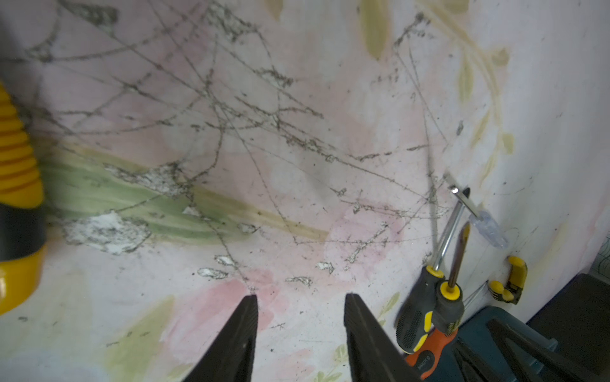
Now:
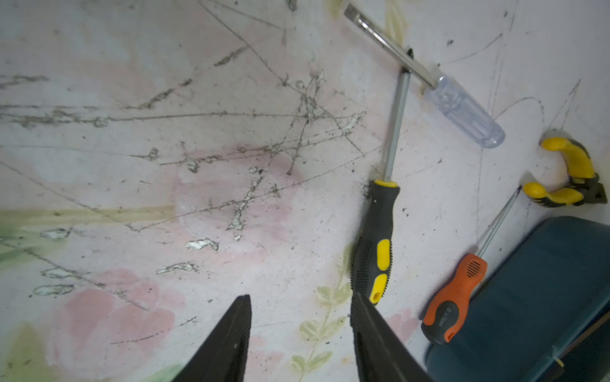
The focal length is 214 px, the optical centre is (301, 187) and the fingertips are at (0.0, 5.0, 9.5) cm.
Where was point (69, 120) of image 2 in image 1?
[314, 149]
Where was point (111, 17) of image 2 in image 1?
[380, 96]
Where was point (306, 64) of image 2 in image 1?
[445, 168]
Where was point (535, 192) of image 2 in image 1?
[497, 288]
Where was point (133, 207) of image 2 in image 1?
[306, 225]
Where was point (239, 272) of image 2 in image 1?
[331, 295]
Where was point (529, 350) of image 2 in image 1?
out of view
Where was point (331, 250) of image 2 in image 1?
[386, 294]
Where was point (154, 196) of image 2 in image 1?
[322, 221]
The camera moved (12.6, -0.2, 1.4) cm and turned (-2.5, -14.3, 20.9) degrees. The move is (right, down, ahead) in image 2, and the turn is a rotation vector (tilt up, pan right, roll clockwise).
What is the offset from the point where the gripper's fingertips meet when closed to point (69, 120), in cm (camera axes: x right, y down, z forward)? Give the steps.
Same point in image 1: (314, 149)
Lens distortion: small
Without the rotation = (314, 149) rotated by (2.5, 14.3, -20.9) degrees = (351, 126)
Shift in x = 351 - 69 = 282 px
Pixels from centre = 351 - 301 = 50 px
Depth = (focal length * move right - pixels from centre * move ahead) / shift = (214 * 12.6 - 50 * 1.4) / 282 = (2696.4 - 70) / 282 = 2626.4 / 282 = 9.3 cm
Right of the camera ~ -10.2 cm
Down from the camera ~ -2.7 cm
From the fingertips = (right, down, depth) - fingertips = (-10.2, -2.7, 9.3) - (0.0, 5.0, 9.5) = (-10.2, -7.7, -0.2) cm
Would closing now pinch that exact spot? no
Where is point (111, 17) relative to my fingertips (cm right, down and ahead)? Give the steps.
Same point in image 1: (380, 96)
Lens distortion: small
Without the rotation = (380, 96) rotated by (2.5, 14.3, -20.9) degrees = (402, 38)
Shift in x = 402 - 111 = 291 px
Pixels from centre = 402 - 301 = 101 px
Depth = (focal length * move right - pixels from centre * move ahead) / shift = (214 * 12.6 - 101 * 1.4) / 291 = (2696.4 - 141.4) / 291 = 2555 / 291 = 8.8 cm
Right of the camera ~ -7.9 cm
Down from the camera ~ -6.6 cm
From the fingertips = (right, down, depth) - fingertips = (-7.9, -6.6, 8.8) - (0.0, 5.0, 9.5) = (-7.9, -11.6, -0.7) cm
Would closing now pinch that exact spot? no
